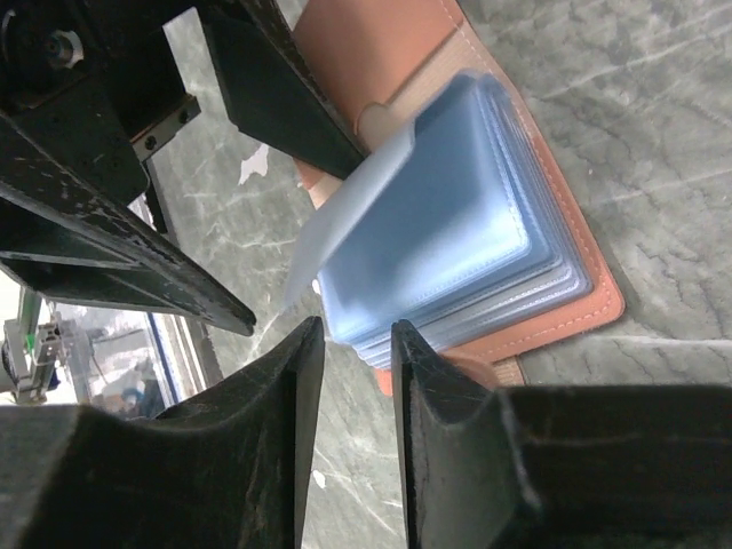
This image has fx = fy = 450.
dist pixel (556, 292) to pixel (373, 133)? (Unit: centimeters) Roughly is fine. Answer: 9
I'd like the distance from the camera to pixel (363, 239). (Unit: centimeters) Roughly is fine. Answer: 16
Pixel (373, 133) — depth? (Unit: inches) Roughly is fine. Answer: 7
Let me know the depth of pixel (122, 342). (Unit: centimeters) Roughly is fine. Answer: 48
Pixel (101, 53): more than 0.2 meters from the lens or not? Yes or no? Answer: no
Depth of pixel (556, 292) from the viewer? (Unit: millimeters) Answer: 124
